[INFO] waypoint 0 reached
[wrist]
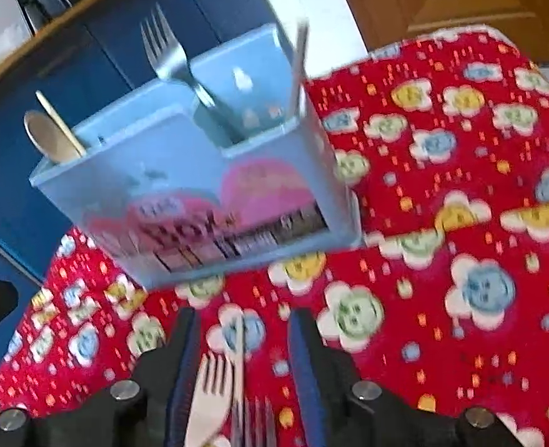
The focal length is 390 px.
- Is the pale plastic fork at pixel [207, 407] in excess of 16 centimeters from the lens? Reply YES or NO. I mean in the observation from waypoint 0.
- YES
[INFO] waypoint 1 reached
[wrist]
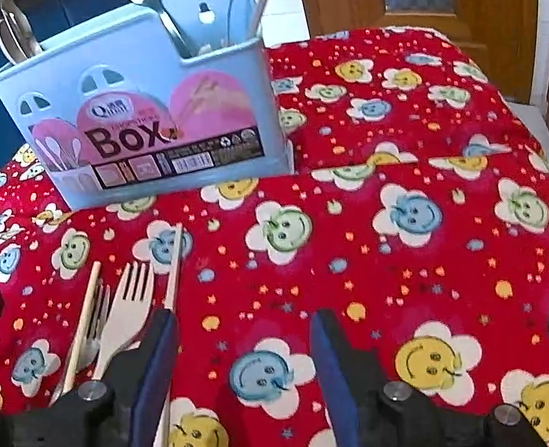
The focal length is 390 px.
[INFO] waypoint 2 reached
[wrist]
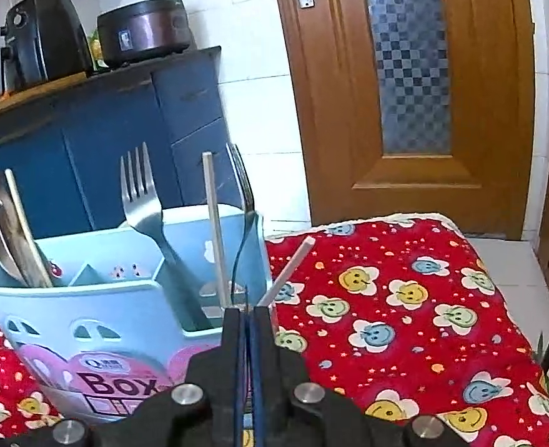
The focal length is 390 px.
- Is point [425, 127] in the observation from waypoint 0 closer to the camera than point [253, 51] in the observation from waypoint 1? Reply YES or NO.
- NO
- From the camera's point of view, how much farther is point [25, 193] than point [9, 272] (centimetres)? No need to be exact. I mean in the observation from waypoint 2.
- 43 centimeters
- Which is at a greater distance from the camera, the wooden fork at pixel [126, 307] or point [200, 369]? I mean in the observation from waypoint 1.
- The wooden fork at pixel [126, 307]
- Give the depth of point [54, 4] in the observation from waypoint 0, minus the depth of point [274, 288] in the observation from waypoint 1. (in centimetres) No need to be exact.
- 59 centimeters
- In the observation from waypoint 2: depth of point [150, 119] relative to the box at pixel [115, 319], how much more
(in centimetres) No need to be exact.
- 84 centimeters
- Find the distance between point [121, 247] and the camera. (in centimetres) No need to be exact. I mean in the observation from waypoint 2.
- 24 centimeters
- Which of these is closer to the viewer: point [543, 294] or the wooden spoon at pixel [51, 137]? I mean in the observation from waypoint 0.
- Point [543, 294]
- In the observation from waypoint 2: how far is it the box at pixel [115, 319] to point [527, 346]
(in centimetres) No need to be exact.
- 30 centimeters
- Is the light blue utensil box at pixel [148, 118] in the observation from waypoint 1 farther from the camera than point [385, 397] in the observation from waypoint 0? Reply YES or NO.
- YES
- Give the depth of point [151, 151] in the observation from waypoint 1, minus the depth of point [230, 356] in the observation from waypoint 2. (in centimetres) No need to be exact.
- 14 centimeters
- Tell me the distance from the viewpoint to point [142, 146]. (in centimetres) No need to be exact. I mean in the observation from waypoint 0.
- 19 centimeters
